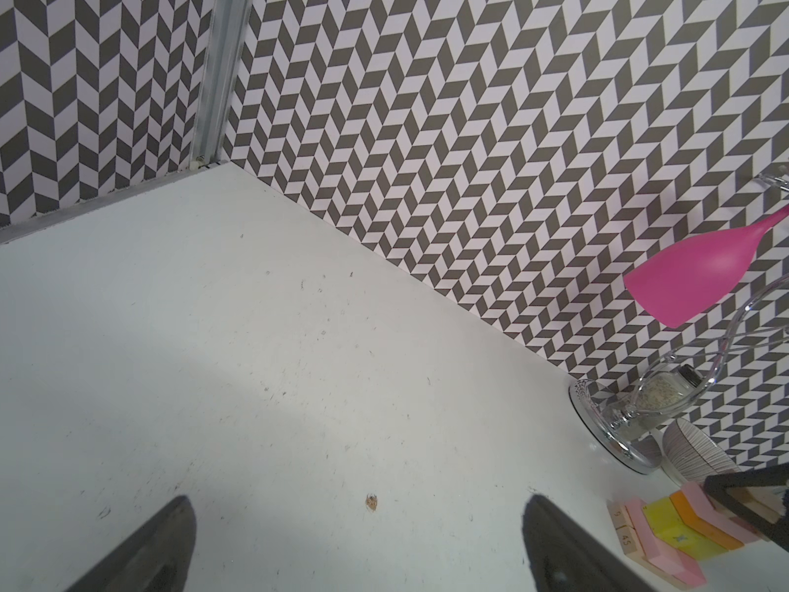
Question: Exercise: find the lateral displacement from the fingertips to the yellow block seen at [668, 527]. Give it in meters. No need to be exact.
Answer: 0.32 meters to the right

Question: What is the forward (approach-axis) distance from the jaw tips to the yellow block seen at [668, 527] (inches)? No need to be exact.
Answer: 6 inches

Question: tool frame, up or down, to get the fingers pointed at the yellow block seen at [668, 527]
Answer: down

